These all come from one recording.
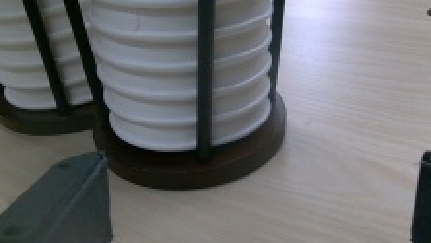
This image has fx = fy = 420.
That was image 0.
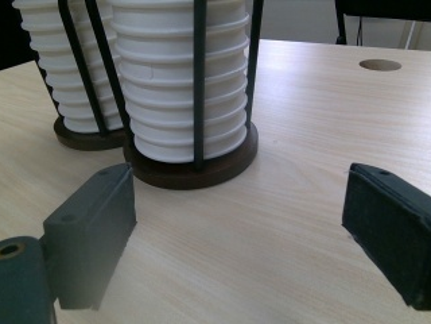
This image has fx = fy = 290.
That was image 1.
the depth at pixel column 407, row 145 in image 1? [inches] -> Depth: 9.0 inches.
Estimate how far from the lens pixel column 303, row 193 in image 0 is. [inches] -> The camera is 7.7 inches from pixel column 303, row 193 in image 0.
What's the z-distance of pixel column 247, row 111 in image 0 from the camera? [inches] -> Close to 7.9 inches.
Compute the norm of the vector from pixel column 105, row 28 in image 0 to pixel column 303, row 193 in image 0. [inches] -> I get 4.5 inches.
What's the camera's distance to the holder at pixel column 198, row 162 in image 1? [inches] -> Maybe 7.7 inches.
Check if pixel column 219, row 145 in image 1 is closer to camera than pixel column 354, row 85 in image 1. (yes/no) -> Yes.
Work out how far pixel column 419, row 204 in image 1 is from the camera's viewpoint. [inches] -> Its depth is about 2.8 inches.
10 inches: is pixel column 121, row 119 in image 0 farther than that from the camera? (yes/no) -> No.
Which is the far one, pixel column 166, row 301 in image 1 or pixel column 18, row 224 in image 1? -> The more distant is pixel column 18, row 224 in image 1.
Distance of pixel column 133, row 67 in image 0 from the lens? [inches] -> Pixel column 133, row 67 in image 0 sits about 7.2 inches away.
